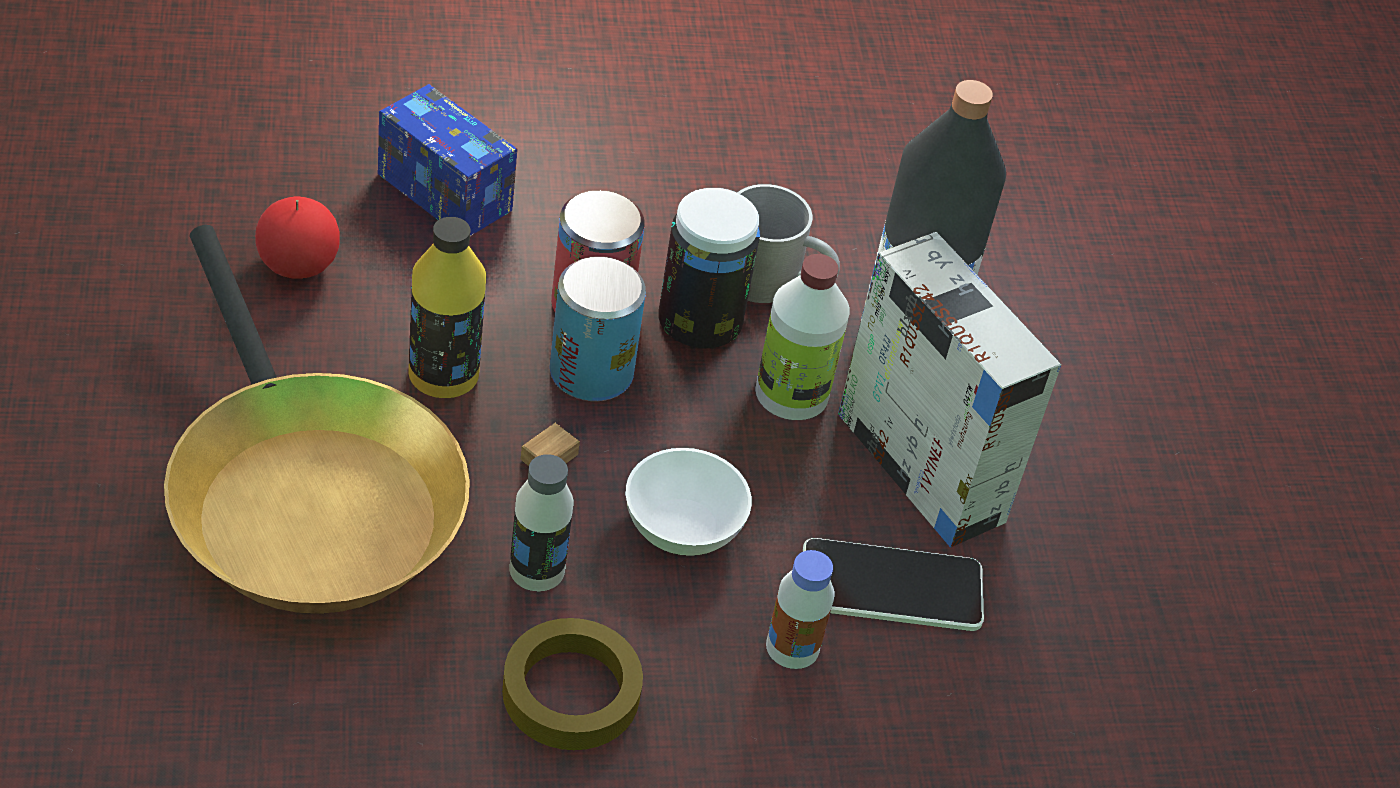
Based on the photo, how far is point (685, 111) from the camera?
2.208 meters

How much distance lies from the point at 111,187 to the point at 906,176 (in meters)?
0.739

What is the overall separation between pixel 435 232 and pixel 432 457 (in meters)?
0.186

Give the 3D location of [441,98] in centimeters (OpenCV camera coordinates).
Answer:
(-23.9, -27.4, 205.6)

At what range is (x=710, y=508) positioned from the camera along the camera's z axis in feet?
6.081

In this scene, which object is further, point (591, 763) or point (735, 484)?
point (735, 484)

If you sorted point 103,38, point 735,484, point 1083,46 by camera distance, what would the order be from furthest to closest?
point 1083,46, point 103,38, point 735,484

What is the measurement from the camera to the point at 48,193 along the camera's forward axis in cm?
201.9

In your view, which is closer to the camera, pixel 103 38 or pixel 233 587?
pixel 233 587

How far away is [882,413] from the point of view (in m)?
1.886

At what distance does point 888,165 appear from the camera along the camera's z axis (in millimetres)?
2190

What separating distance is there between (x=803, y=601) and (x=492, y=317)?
1.466ft

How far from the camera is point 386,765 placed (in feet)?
5.421

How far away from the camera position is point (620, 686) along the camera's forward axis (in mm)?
1720

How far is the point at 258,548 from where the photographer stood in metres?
1.770

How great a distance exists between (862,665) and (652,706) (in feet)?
0.577

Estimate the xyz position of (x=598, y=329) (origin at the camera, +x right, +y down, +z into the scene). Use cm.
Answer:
(-8.5, -5.4, 185.7)
